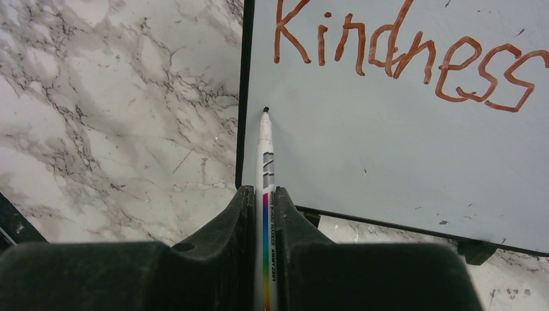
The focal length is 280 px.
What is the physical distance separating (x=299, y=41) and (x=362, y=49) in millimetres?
35

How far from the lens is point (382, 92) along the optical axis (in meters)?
0.171

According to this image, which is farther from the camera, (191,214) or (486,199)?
(191,214)

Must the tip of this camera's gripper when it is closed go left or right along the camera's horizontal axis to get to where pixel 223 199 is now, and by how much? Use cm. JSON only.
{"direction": "left", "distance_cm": 4.6}

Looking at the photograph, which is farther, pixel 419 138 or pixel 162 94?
pixel 162 94

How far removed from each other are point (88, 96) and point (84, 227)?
133 millimetres

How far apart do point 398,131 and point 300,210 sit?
0.363 ft

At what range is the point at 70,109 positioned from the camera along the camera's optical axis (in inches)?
11.17

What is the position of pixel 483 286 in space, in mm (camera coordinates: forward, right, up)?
(270, 202, -125)

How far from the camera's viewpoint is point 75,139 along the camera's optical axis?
0.278m

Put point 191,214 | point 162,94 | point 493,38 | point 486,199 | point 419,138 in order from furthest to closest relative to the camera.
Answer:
1. point 162,94
2. point 191,214
3. point 486,199
4. point 419,138
5. point 493,38

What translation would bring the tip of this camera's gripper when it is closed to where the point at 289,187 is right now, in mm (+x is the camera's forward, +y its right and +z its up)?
(89, 16, -6)

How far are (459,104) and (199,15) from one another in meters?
0.276

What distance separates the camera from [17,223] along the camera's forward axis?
0.852ft

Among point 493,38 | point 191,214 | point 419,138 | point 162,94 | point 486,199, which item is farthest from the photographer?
point 162,94

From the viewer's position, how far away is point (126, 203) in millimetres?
269

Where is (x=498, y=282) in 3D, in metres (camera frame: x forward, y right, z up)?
(0.271, 0.218, -0.121)

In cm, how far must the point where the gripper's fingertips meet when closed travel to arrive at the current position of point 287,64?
7.8

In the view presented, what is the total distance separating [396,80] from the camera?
0.164 metres

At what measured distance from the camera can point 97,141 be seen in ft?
0.915

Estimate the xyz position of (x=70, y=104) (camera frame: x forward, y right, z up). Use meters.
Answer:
(0.284, -0.212, 0.055)

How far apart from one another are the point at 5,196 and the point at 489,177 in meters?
0.416

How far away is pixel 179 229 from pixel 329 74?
198 mm

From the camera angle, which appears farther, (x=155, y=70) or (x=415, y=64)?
(x=155, y=70)

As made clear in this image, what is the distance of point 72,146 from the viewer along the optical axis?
276 mm

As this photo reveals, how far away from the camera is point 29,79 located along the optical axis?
287 millimetres

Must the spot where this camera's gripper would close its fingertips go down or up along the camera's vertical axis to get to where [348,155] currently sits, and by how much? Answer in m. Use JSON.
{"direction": "up", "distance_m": 0.021}
